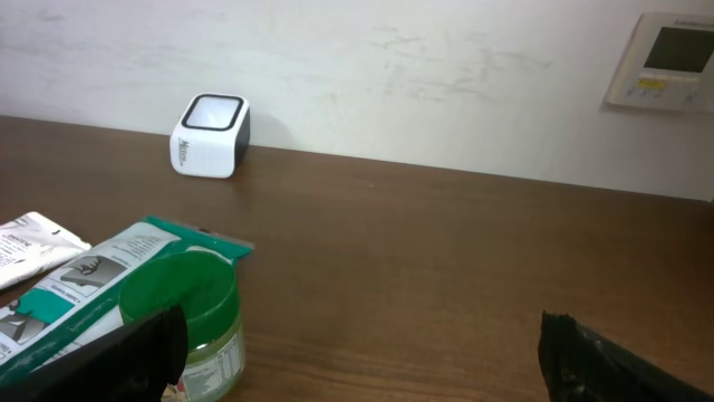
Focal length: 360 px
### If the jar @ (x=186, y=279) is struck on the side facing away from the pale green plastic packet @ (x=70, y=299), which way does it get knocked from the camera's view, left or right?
left

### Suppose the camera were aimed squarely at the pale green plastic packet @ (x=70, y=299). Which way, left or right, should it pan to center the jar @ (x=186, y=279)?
right

